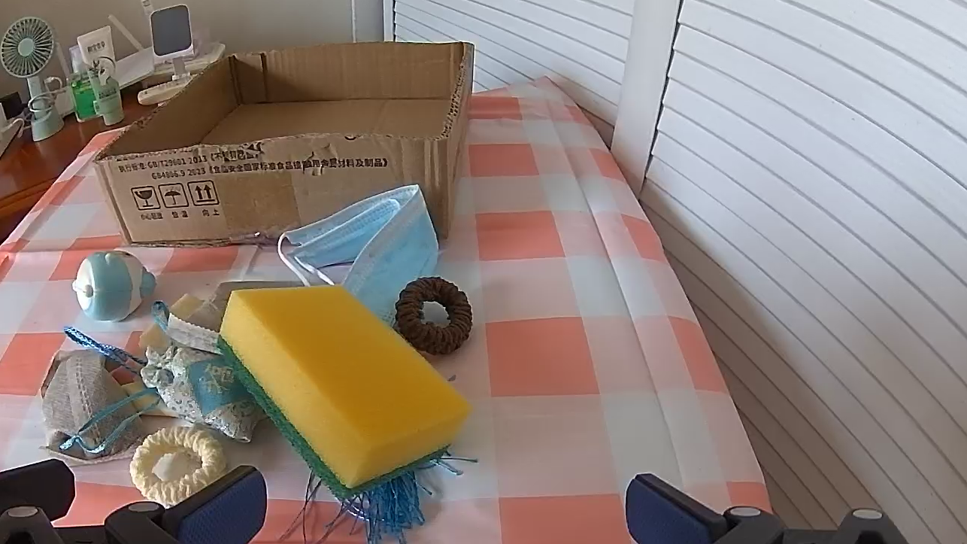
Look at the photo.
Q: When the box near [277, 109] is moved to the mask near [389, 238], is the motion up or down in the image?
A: Down.
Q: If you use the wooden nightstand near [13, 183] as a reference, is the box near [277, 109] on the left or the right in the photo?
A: Right.
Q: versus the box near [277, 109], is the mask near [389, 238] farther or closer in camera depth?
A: Closer.
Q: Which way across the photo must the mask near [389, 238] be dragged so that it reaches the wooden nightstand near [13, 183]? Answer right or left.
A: Left.
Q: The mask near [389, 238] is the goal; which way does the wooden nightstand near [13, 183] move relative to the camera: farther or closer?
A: Closer.
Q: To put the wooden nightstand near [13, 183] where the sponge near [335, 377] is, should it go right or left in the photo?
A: Right.
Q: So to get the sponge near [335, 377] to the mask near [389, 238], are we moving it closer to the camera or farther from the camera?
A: Farther.
